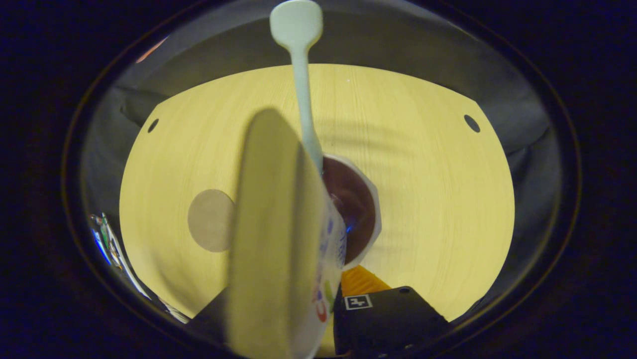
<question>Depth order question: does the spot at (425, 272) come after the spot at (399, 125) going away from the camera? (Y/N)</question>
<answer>N.</answer>
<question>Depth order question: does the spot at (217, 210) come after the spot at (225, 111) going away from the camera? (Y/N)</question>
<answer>N.</answer>
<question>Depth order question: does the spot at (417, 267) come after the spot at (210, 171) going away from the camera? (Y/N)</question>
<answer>N.</answer>
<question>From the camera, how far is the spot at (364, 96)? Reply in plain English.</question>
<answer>Estimated at 216 mm.</answer>
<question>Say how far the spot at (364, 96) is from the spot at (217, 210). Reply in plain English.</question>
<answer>roughly 288 mm</answer>
